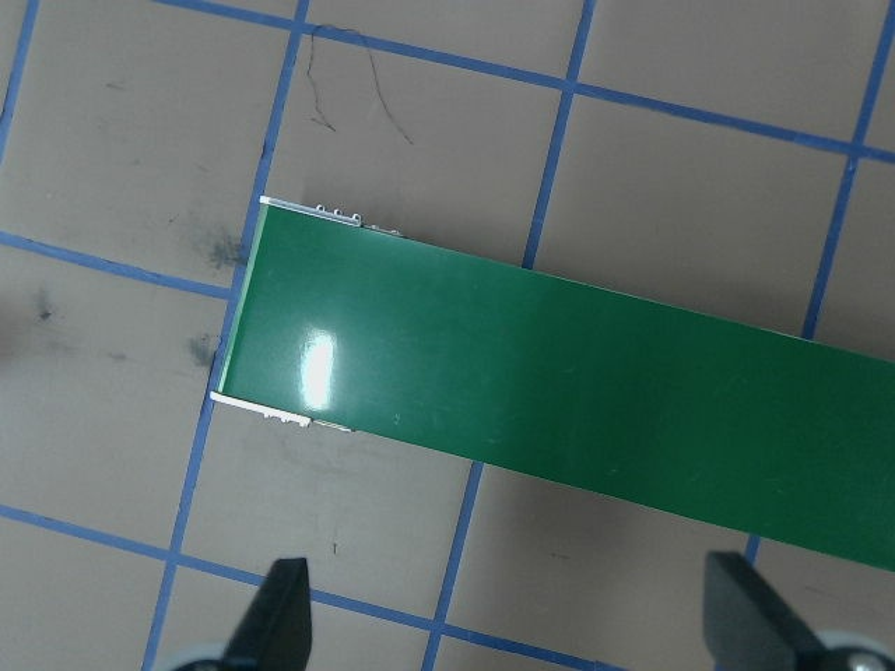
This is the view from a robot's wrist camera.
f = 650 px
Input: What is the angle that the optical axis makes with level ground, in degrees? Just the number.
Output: 87
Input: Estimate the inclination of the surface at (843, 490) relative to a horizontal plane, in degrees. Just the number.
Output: 1
